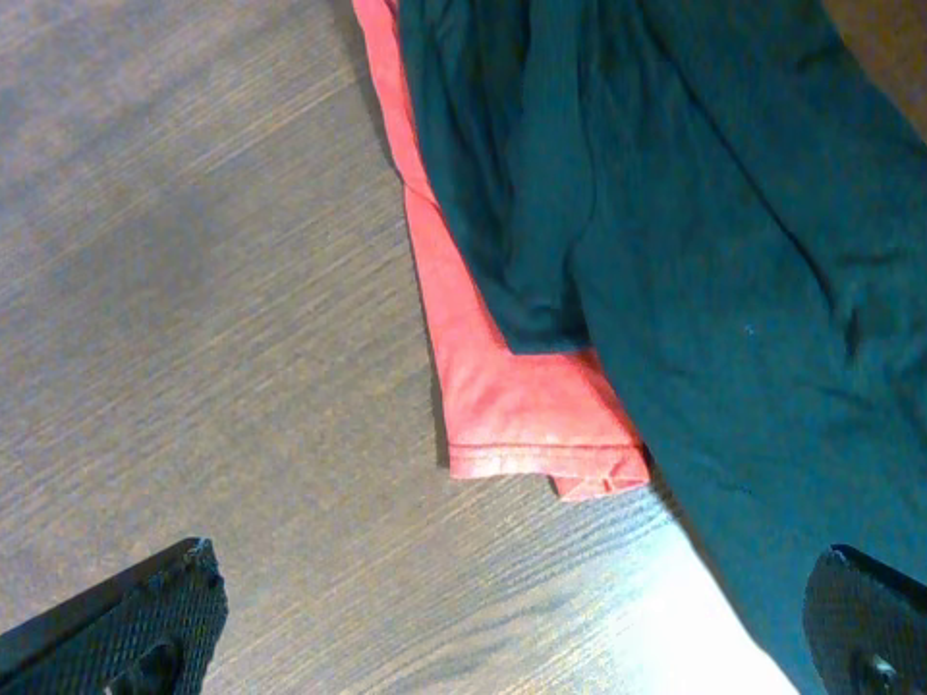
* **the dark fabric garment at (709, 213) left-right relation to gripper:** Right
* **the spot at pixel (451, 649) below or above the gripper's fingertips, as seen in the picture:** Below
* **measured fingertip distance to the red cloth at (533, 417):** 0.204 m
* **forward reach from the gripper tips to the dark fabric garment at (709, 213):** 0.217 m
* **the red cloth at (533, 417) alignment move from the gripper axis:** Right: 0.008 m / down: 0.085 m
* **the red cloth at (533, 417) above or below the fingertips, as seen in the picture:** Above
